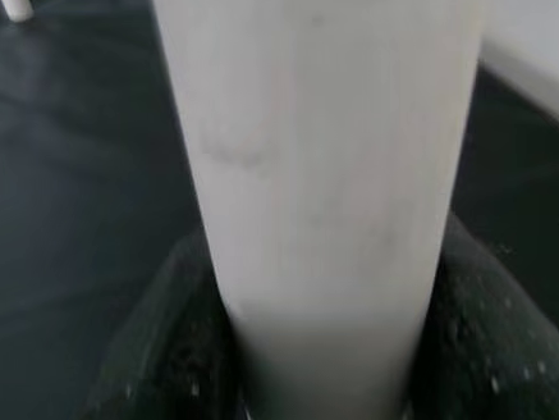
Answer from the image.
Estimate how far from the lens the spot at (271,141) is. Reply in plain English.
The spot at (271,141) appears at a camera distance of 0.053 m.

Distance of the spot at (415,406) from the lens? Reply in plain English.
From where the picture was taken, the spot at (415,406) is about 0.076 m away.

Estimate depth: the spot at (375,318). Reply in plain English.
The range from the camera to the spot at (375,318) is 0.064 m.

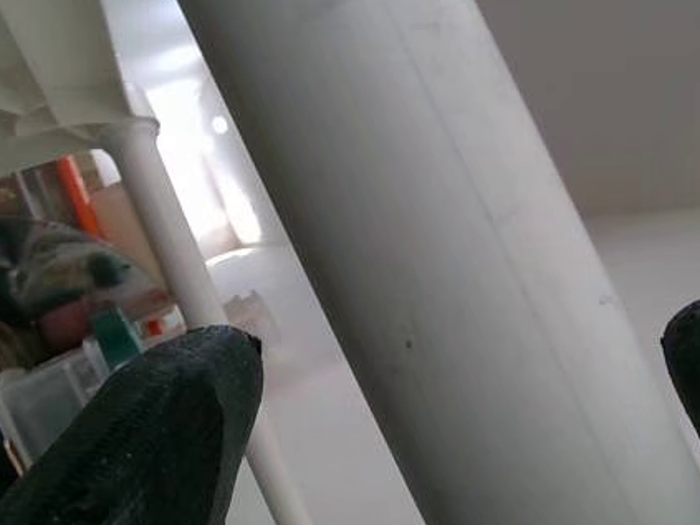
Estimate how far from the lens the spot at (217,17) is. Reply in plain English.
The spot at (217,17) appears at a camera distance of 0.076 m.

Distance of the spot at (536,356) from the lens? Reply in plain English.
From where the picture was taken, the spot at (536,356) is about 0.070 m away.

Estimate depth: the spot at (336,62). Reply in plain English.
The range from the camera to the spot at (336,62) is 0.071 m.

